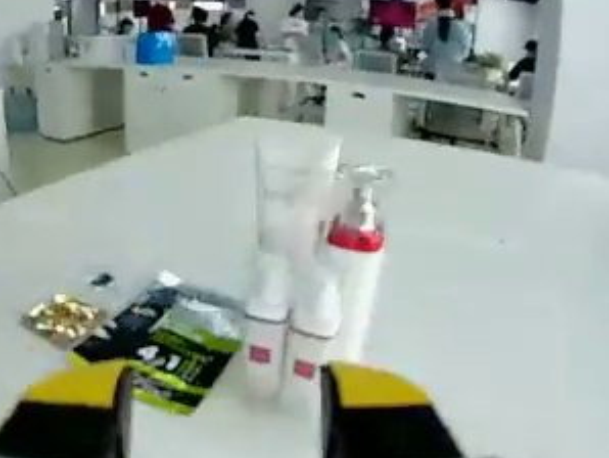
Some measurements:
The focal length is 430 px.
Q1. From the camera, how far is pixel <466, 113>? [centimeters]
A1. About 302.2 cm

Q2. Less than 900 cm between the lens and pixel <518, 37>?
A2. Yep

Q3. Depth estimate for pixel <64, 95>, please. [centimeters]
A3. About 315.1 cm

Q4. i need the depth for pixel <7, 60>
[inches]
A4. About 131.6 in

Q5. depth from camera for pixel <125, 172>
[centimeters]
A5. About 71.5 cm

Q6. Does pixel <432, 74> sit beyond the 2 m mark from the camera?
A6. Yep

